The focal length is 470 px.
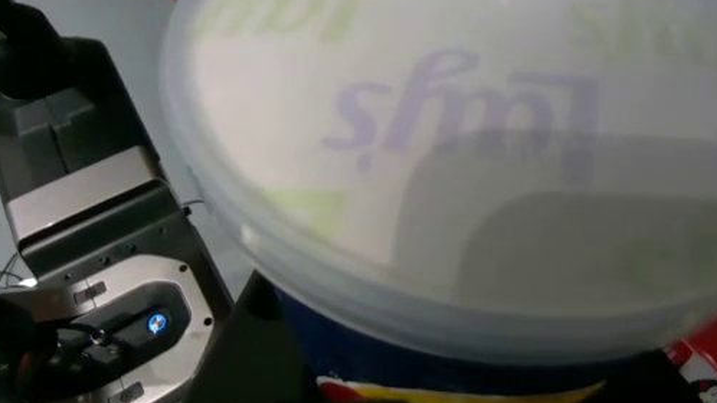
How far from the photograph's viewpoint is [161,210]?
49.8 centimetres

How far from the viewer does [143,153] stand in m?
0.51

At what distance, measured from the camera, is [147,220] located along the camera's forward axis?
0.49 metres

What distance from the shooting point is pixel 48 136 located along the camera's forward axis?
51.4cm

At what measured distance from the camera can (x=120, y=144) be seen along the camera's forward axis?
20.35 inches

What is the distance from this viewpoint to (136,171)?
0.50 meters

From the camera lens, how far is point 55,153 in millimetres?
507
